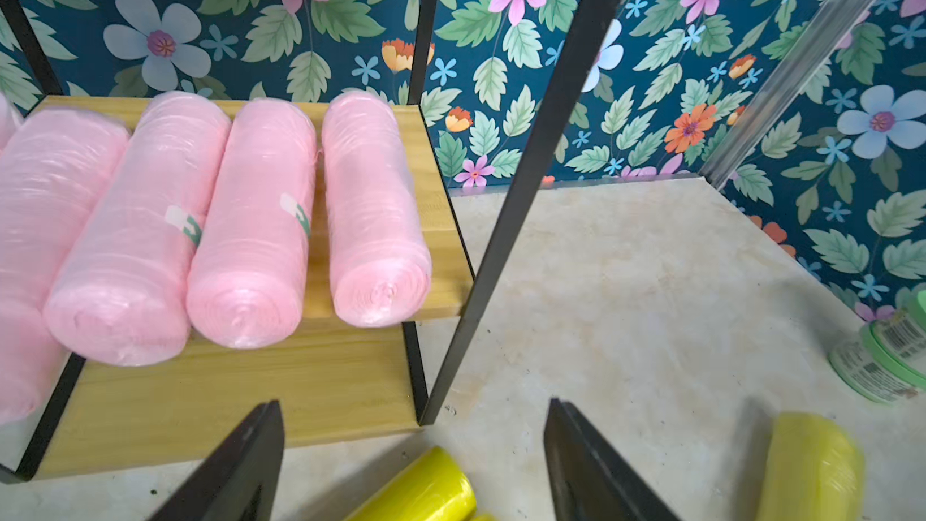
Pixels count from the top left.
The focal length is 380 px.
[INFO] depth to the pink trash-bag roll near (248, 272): 145 mm.
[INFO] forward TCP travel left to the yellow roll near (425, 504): 79 mm.
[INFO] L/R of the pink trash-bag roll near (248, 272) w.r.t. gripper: Left.
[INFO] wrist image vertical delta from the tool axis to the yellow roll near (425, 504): Down 193 mm.
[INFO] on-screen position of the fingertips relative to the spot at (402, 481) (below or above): Above.
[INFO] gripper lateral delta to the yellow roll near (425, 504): Right 3 mm.
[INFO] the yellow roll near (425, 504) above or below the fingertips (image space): Below.
